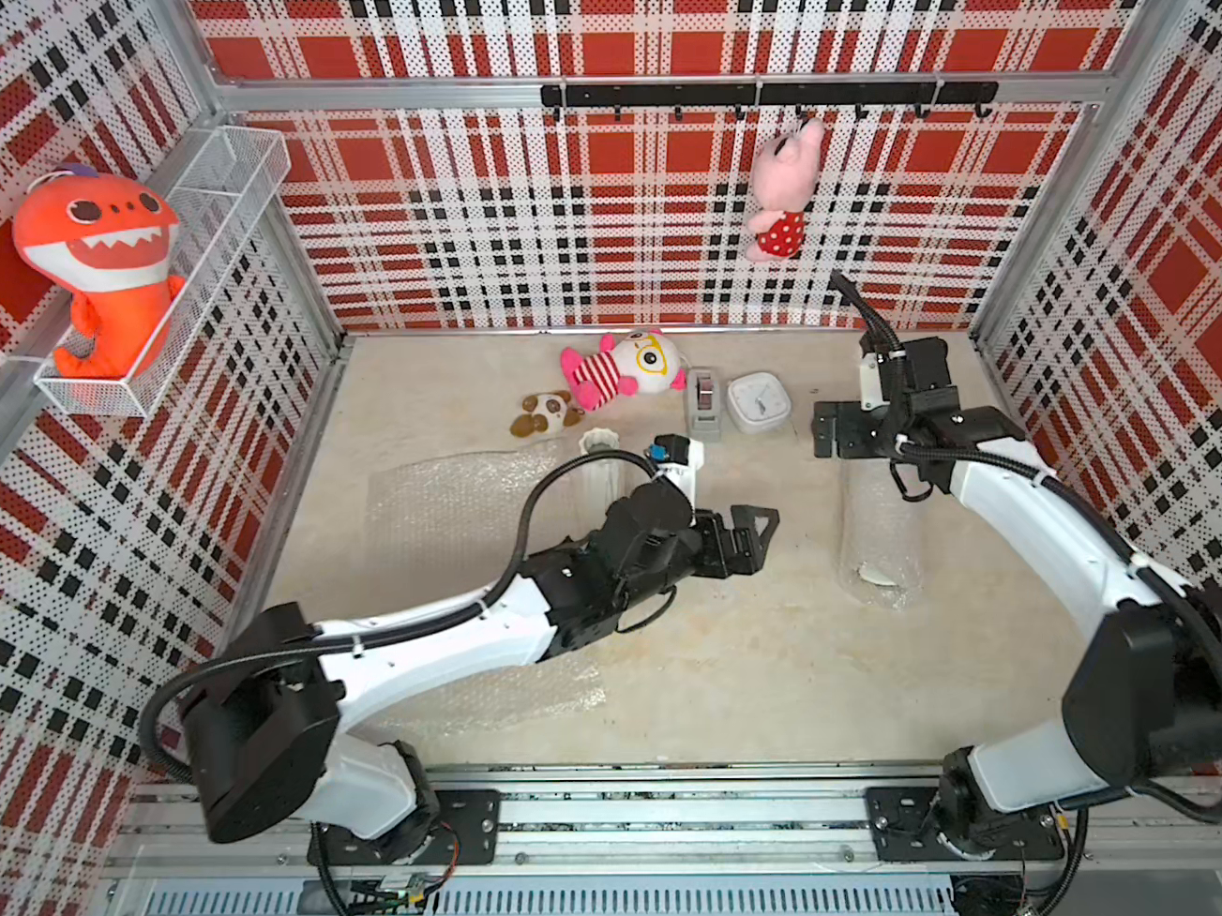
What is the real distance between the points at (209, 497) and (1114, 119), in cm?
131.8
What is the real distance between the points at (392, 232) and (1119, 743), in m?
1.09
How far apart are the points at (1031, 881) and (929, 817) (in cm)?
10.8
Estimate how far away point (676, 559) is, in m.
0.66
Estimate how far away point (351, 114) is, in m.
0.96
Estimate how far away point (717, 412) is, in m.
1.09
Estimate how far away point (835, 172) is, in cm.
104.0
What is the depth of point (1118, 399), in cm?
94.0
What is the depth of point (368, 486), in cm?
103.6
